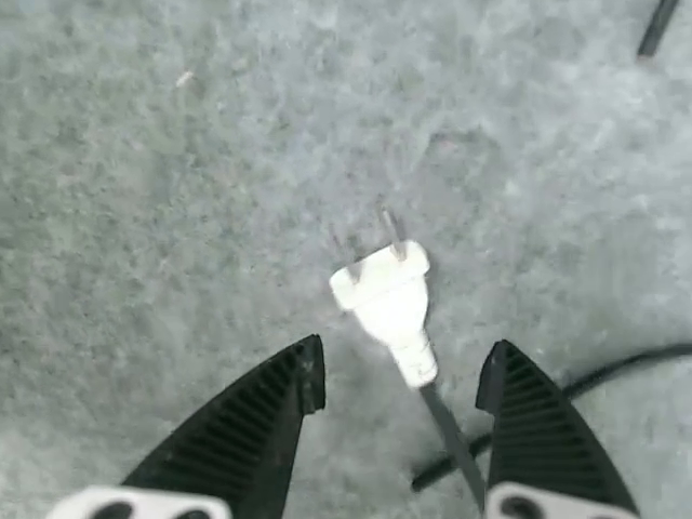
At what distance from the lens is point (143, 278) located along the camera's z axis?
141mm

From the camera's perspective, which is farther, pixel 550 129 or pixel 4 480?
pixel 4 480

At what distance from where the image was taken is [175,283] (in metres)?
0.14

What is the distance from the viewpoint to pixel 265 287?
0.14 meters

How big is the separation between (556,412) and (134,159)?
11.5 cm

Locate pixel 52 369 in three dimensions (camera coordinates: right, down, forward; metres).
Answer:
(-0.098, 0.035, 0.158)

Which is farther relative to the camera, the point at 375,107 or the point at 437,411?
the point at 437,411

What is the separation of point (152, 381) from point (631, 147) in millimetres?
153

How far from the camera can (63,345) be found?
154mm

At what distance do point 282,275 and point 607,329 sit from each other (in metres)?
0.09

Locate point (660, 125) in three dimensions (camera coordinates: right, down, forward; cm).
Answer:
(7.2, -3.2, 11.6)

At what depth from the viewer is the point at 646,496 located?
16.7cm

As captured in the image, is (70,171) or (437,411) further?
(437,411)

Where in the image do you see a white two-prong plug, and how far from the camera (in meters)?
[385,293], 0.137 meters

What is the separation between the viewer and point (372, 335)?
14.5cm

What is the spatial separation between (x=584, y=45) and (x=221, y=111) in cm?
8.5

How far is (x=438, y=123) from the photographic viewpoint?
0.12m

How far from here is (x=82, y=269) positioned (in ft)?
0.46
